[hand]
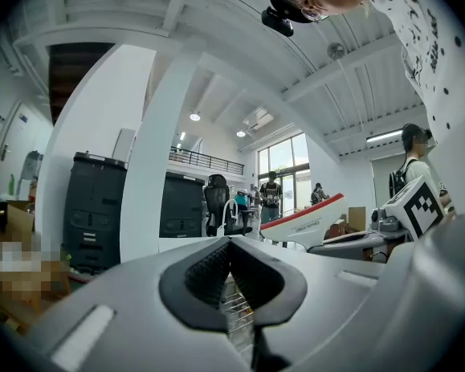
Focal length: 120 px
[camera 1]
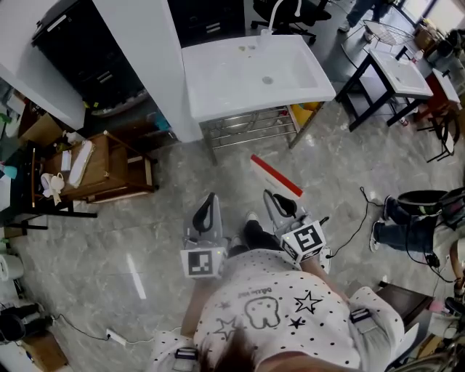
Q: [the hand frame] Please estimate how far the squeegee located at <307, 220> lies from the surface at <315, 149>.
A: Approx. 572 centimeters
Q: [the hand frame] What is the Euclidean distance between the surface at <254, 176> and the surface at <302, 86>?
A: Approx. 597 centimeters
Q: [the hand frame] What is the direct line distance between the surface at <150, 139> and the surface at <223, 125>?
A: Approx. 719 centimeters
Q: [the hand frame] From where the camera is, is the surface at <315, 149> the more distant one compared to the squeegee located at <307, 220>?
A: Yes
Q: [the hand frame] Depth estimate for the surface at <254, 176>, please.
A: Approx. 721 centimeters
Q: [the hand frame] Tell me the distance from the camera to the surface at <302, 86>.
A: Approx. 132 centimeters
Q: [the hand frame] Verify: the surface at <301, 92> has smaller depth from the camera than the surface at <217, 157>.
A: Yes
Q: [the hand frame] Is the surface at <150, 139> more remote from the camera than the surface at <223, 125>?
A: No
